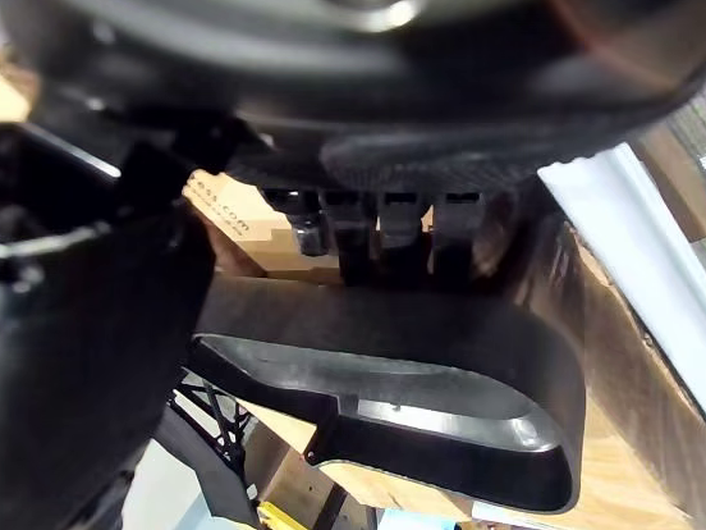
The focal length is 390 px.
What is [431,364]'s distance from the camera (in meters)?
0.100

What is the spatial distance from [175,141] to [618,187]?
0.144 m

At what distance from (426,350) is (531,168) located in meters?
0.055

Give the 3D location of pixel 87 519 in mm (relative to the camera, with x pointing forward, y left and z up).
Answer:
(59, 42, -40)

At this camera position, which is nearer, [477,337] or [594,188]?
[477,337]

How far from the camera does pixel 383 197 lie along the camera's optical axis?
0.101m

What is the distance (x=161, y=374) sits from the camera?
0.205ft

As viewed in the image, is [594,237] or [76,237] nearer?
[76,237]

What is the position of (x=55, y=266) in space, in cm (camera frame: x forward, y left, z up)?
(4.4, 3.5, 0.0)

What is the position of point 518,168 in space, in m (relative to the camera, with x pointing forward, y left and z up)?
(0.064, -0.027, 0.016)

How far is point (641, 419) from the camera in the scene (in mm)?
178

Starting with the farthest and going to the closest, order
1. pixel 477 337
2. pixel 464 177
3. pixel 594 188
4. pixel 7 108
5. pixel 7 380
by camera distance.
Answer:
pixel 7 108, pixel 594 188, pixel 477 337, pixel 464 177, pixel 7 380

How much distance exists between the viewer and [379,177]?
0.220ft

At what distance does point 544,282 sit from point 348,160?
94 millimetres

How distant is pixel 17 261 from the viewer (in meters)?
0.042

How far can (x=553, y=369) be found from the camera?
0.103 meters

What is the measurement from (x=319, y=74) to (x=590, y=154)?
4.6 centimetres

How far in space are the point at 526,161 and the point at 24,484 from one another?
83mm

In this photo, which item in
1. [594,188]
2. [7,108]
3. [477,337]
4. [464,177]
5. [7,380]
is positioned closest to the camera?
[7,380]

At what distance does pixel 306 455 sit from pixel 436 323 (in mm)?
151

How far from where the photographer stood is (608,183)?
0.137 metres

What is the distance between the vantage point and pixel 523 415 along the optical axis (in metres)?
0.148

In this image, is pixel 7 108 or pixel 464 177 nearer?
pixel 464 177
